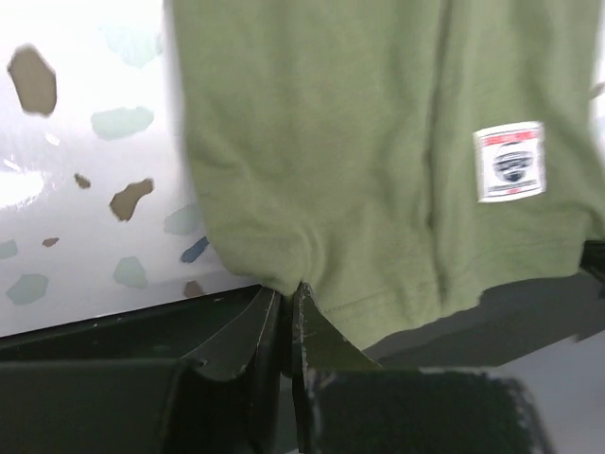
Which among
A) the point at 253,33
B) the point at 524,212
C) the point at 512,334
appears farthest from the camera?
the point at 512,334

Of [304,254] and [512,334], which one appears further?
[512,334]

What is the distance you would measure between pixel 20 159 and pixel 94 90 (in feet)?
0.11

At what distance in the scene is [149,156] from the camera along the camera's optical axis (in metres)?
0.14

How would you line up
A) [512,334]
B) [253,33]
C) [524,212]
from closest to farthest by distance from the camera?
[253,33], [524,212], [512,334]

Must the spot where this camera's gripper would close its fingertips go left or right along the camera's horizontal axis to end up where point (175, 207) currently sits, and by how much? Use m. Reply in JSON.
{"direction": "left", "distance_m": 0.046}

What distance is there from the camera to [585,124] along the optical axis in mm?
217

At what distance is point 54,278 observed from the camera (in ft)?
0.45

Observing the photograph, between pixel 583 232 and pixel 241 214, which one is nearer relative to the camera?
pixel 241 214

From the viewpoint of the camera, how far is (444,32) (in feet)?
0.57

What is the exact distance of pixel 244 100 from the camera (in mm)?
145

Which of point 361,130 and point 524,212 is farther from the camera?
point 524,212

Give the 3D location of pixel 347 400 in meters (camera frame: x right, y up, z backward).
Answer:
(0.003, -0.015, -0.031)

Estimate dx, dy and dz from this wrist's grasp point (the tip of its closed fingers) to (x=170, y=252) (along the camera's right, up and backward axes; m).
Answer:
(-0.050, 0.015, -0.005)

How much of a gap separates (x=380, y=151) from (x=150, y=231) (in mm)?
108

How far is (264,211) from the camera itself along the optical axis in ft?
0.50

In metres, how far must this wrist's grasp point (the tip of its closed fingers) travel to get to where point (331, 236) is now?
0.04

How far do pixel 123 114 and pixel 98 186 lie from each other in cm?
2.8

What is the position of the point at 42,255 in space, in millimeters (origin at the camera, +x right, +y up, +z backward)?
(-98, -9, -133)

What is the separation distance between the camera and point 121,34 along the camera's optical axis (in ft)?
0.41

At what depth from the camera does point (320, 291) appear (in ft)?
0.56

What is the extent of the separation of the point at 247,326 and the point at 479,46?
0.18 metres

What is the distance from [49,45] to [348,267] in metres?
0.14

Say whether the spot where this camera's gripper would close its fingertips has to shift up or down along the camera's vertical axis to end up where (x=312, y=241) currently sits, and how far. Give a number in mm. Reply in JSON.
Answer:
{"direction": "up", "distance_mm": 19}

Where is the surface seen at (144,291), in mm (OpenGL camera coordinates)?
(-69, -26, -154)

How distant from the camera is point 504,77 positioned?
19.7 centimetres

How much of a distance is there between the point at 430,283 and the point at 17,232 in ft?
0.60
